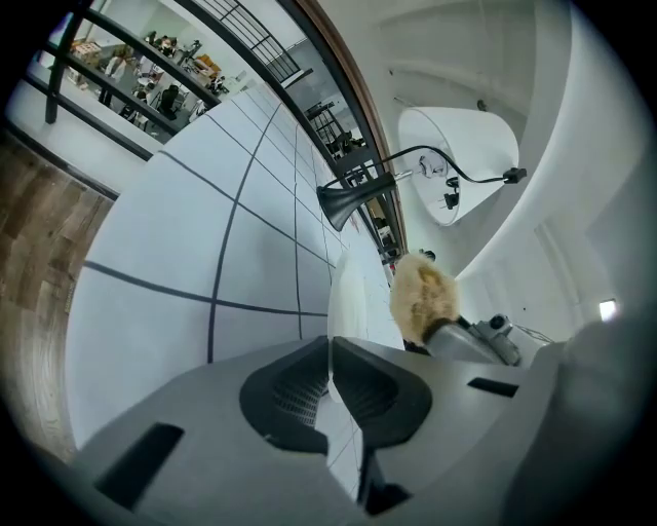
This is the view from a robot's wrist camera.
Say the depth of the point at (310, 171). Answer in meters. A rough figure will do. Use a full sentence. The distance from the camera to the point at (310, 171) is 0.28m.
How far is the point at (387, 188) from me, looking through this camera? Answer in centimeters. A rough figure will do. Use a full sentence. In this image, the depth of the point at (387, 188) is roughly 25cm.
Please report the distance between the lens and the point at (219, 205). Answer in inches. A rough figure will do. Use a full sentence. The depth of the point at (219, 205) is 3in.
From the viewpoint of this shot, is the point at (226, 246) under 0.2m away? Yes.
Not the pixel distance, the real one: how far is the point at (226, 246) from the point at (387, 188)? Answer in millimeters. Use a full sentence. The real-world distance between the point at (226, 246) and the point at (387, 188) is approximately 269mm.
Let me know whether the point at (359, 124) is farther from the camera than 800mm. No.
